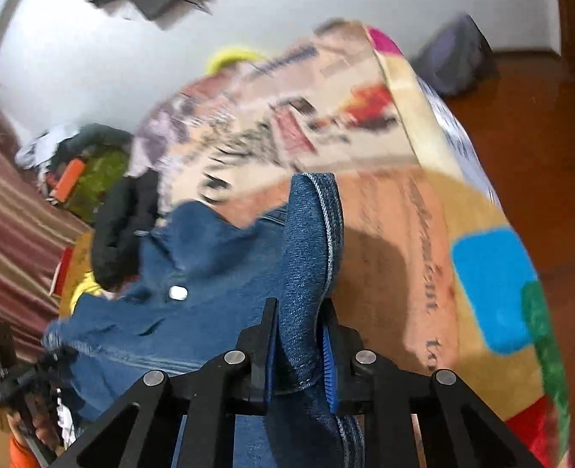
Of point (223, 367) and the printed blanket near (422, 233), the camera is farther from the printed blanket near (422, 233).
The z-distance from the camera to the thick stitched hem near (315, 250) is 10.7 centimetres.
Of the two, point (358, 65) and point (173, 248), the one nearest the camera is point (173, 248).
The offset in depth of point (251, 124) relative to point (475, 284) is 36.7 centimetres.
Looking through the camera, point (282, 199) is about 26.2 centimetres away.
Seen from the camera, point (283, 164) lies at a depth of 30.7 centimetres.
The 3D distance between the printed blanket near (422, 233) and the thick stitched hem near (315, 250) comes to 13.7 centimetres.
